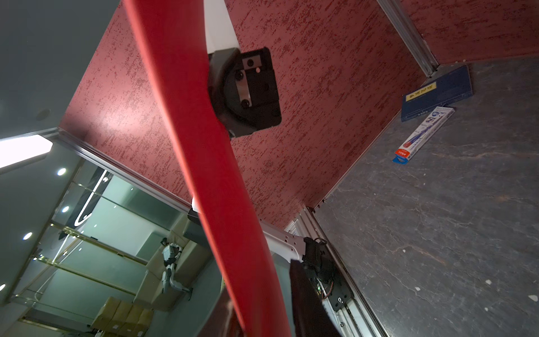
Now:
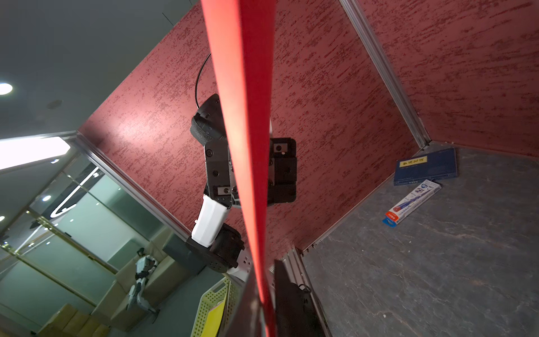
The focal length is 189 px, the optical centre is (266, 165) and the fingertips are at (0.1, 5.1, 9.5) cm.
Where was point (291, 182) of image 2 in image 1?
[272, 102]
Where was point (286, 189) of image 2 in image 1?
[268, 110]
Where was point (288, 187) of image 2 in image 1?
[270, 107]
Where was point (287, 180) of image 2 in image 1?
[267, 100]
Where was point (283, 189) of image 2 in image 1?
[265, 111]
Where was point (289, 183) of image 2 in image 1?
[271, 102]
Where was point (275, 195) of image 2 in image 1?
[256, 119]
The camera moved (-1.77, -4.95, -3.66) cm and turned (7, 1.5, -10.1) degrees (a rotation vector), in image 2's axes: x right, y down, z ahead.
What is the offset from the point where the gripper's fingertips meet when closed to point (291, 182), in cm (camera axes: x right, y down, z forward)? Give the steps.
In image 1: (272, 102)
Lens distortion: small, but non-square pixels can throw off triangulation
Depth ≈ 21.8 cm
Right of the camera ≈ 2.9 cm
Down from the camera ≈ 1.8 cm
From the fingertips = (right, down, depth) - fingertips = (2.9, 1.8, 21.8) - (0.1, 5.1, 9.5) = (2.8, -3.3, 12.3) cm
Is that point where the fingertips would close? no
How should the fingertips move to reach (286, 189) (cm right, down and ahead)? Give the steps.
In image 1: (268, 110)
Lens distortion: small, but non-square pixels can throw off triangulation
Depth ≈ 21.2 cm
Right of the camera = (x - centre x) * depth / focal length = (286 - 266) * 21.2 / 189 = 2.2 cm
Down from the camera = (y - centre y) * depth / focal length = (189 - 165) * 21.2 / 189 = 2.7 cm
From the fingertips = (right, down, depth) - fingertips = (2.2, 2.7, 21.2) - (0.1, 5.1, 9.5) = (2.1, -2.4, 11.7) cm
Is that point where the fingertips would close? no
